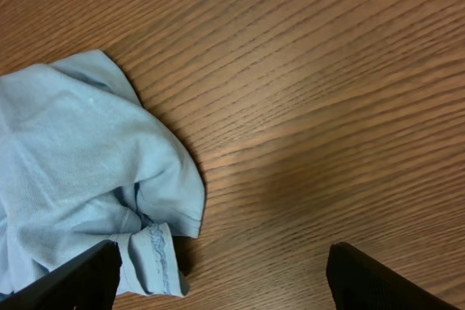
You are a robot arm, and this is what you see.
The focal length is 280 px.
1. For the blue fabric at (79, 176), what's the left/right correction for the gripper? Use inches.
left: 4
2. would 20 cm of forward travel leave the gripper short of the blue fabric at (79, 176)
Nope.
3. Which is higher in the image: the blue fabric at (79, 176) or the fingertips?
The blue fabric at (79, 176).
